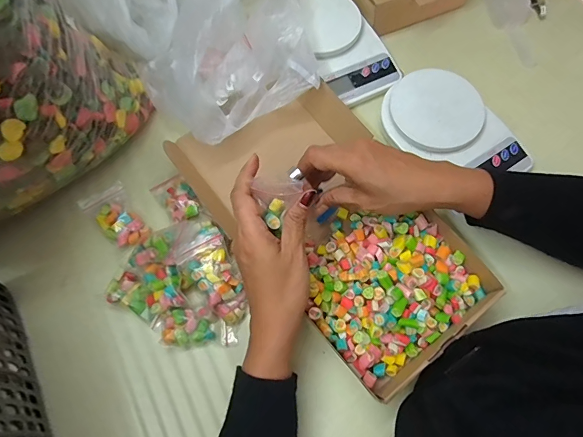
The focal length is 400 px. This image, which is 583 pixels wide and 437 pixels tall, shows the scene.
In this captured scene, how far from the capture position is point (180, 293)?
0.406m

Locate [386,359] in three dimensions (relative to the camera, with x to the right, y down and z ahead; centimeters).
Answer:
(9.4, 13.8, 38.2)

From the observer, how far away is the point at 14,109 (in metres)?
0.327

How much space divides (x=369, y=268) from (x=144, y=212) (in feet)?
0.877

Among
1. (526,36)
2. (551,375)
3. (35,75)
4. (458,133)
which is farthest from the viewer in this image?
(526,36)

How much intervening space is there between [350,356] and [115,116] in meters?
0.353

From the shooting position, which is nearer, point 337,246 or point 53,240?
point 337,246

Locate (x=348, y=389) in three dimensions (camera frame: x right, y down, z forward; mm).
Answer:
(57, 169, 386)

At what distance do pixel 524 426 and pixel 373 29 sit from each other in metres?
0.483

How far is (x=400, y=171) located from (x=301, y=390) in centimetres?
23.5

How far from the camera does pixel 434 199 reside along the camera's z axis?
0.356 m

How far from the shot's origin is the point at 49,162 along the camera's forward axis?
39.1cm

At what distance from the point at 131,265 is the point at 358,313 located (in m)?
0.241

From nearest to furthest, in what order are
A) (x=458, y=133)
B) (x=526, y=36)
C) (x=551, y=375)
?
1. (x=551, y=375)
2. (x=458, y=133)
3. (x=526, y=36)

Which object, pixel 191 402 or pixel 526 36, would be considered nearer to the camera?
pixel 191 402

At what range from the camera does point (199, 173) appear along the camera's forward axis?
47.5 cm

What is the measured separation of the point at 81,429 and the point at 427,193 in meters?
0.396

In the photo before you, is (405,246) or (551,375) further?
(405,246)

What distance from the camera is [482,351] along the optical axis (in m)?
0.311

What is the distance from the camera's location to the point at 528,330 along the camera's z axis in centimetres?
29.2

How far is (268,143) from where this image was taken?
498 millimetres

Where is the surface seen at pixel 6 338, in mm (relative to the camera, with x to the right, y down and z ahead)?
(-255, 108, 378)

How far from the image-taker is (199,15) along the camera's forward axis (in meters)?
0.396
